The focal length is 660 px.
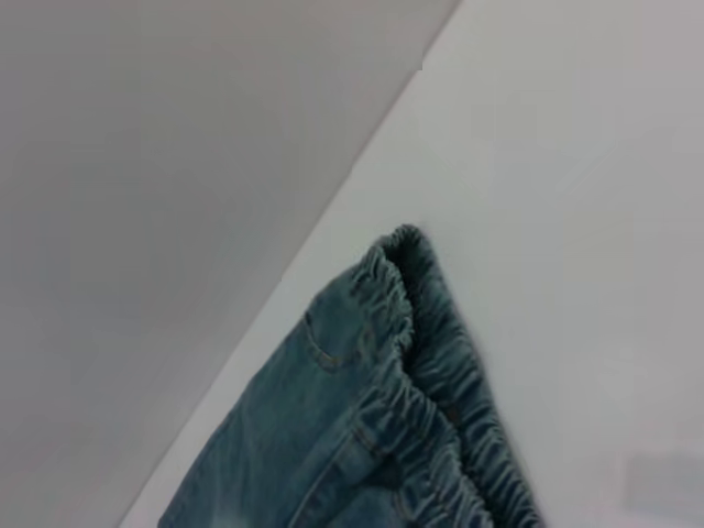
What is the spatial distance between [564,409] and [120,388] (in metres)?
0.483

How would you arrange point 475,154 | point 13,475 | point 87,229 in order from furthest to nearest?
point 13,475
point 87,229
point 475,154

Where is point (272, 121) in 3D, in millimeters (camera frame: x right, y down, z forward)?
(-63, -103, 477)

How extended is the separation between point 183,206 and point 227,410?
199mm

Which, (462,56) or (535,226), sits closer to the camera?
(535,226)

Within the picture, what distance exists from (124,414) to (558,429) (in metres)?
0.508

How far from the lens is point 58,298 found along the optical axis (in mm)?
542

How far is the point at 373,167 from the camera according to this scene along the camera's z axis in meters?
0.485

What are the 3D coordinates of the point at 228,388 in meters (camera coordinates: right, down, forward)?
(-0.121, 0.113, 0.613)

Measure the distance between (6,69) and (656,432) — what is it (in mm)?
405

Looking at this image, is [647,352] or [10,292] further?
[10,292]

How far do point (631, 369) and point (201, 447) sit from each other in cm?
47.5

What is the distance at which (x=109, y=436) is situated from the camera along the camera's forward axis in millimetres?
681

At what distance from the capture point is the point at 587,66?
1.027 ft

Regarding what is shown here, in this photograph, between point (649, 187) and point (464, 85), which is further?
point (464, 85)

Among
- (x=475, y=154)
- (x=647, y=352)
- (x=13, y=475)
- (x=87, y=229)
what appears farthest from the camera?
(x=13, y=475)

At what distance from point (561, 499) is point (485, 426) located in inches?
1.81

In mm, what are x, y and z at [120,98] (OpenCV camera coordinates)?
(-157, -110, 440)

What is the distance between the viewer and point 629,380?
24.5 cm

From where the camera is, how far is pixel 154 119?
1.493 ft

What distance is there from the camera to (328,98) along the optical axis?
0.476 metres

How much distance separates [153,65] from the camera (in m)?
0.428

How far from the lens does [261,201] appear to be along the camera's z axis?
1.711 feet
